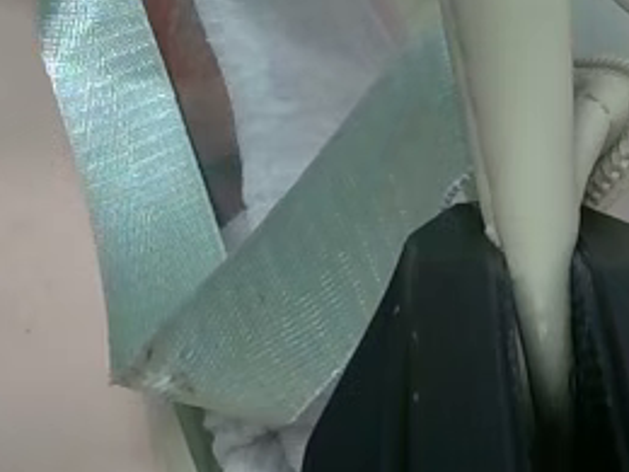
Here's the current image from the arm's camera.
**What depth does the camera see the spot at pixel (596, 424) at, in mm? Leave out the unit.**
69

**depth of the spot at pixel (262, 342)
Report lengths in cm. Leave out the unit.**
13.6

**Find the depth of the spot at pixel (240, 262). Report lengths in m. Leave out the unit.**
0.133

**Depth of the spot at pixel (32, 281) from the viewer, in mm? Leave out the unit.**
235

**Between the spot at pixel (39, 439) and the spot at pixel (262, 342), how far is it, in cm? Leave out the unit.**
9.7

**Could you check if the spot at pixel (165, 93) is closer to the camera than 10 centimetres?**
No.

